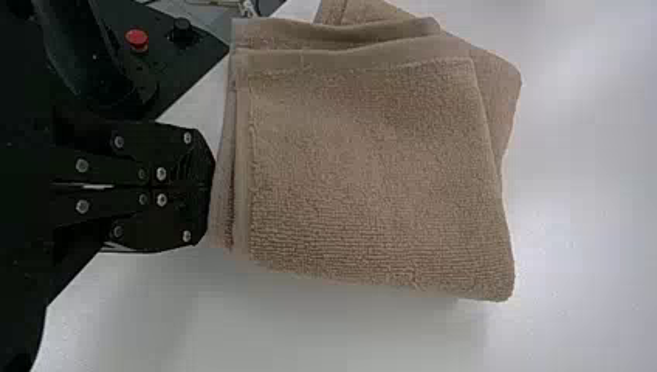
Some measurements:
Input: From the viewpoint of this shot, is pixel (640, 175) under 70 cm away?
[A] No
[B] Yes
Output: B
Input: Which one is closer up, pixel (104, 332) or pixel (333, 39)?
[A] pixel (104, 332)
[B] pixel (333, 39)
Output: A
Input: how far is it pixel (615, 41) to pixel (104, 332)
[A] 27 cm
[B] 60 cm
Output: B
